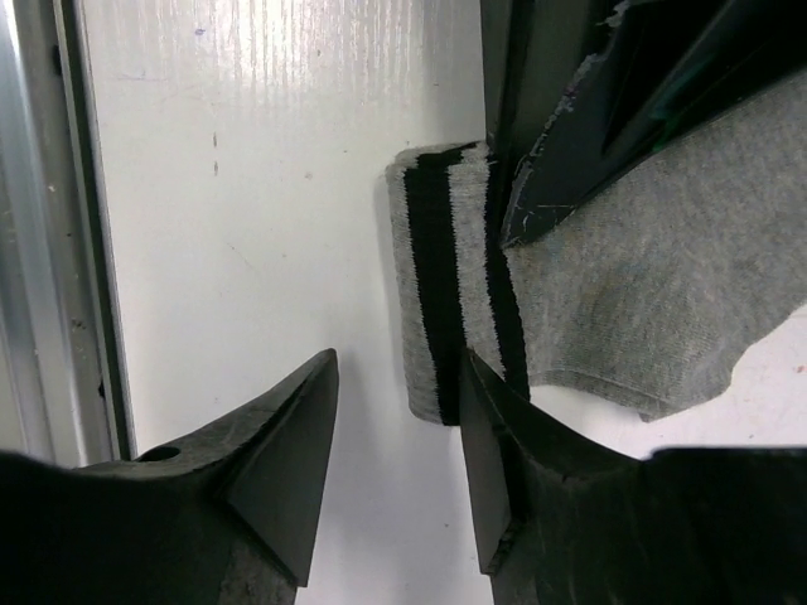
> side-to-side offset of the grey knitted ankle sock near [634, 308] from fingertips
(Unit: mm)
right by 75 millimeters
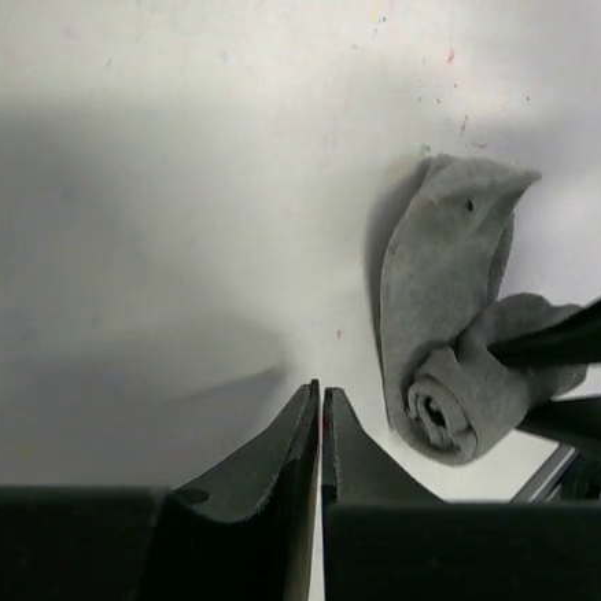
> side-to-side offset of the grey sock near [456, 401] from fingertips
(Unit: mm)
right by 47 millimeters
